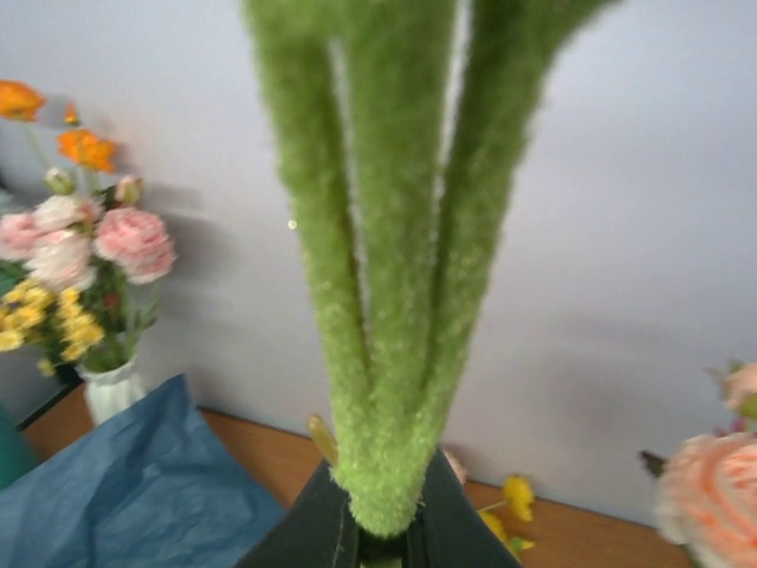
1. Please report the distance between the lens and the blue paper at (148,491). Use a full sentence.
The z-distance from the camera to the blue paper at (148,491) is 616 millimetres.
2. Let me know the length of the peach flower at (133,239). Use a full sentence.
The overall length of the peach flower at (133,239) works out to 101 millimetres.
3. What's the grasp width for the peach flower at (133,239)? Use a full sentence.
A gripper closing on the peach flower at (133,239) needs an opening of about 69 millimetres.
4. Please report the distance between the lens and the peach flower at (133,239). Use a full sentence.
The camera depth at the peach flower at (133,239) is 510 millimetres.
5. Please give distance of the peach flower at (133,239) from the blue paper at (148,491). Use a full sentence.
A straight line from the peach flower at (133,239) to the blue paper at (148,491) would be 348 millimetres long.
